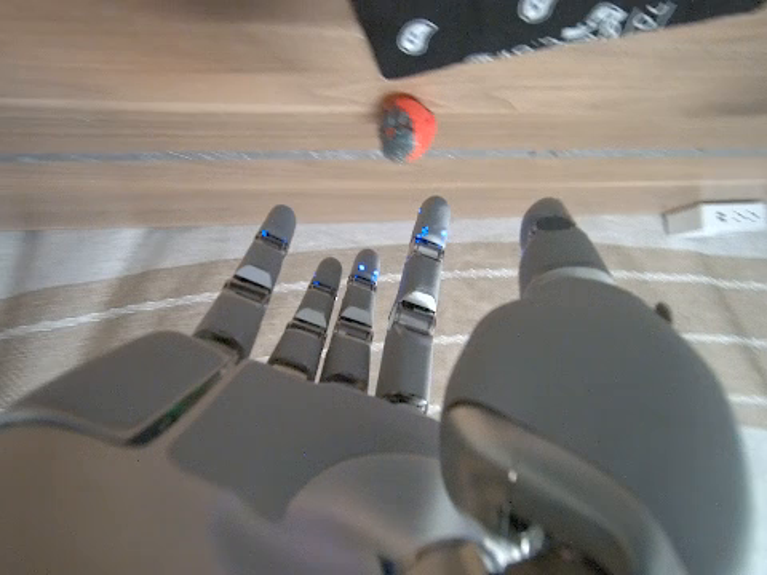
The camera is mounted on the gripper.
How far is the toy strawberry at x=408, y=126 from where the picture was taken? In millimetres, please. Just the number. 257
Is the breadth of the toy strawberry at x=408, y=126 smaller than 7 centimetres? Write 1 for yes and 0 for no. 1
